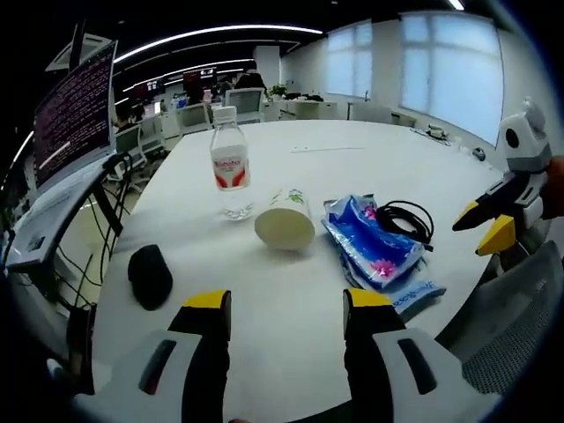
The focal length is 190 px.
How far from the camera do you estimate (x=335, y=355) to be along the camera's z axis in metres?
0.133

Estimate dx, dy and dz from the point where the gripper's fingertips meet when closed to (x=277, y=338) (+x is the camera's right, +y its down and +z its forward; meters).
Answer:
(-0.008, 0.076, 0.027)

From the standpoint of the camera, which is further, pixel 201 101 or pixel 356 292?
pixel 201 101

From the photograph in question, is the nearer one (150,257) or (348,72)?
(150,257)

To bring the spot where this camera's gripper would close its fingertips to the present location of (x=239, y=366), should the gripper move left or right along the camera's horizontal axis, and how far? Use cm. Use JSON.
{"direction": "left", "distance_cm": 4.2}

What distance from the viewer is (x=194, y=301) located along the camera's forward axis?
84 mm

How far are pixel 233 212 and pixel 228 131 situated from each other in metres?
0.127

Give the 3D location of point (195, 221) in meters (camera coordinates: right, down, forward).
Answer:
(-0.160, 0.020, 0.296)

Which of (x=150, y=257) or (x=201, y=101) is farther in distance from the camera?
(x=201, y=101)

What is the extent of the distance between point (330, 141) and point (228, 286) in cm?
64.7

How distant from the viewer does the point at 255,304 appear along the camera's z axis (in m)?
0.183

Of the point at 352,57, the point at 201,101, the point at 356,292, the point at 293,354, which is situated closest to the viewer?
the point at 356,292

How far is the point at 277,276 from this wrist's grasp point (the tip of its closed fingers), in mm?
95

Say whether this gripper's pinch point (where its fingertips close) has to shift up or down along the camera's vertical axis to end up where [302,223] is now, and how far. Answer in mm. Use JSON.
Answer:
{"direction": "up", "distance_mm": 34}

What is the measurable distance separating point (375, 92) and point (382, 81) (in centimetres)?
26.0

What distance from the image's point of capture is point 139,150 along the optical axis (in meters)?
1.668

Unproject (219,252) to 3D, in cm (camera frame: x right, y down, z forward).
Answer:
(-9.4, 5.9, 24.3)

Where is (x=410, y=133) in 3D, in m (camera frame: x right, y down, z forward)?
(0.923, -0.574, 1.095)

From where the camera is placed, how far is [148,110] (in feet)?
7.328

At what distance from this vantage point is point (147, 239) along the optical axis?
254 mm

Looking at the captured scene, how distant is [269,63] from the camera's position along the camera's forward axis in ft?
15.614

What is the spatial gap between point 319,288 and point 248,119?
2.085 metres

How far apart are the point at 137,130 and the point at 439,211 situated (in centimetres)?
259.0

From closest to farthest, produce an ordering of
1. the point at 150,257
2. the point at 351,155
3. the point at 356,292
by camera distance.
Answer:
1. the point at 356,292
2. the point at 150,257
3. the point at 351,155

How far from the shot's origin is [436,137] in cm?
115.6

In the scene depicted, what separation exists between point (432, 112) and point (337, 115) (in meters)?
1.996

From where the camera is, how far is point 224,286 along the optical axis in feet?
0.654
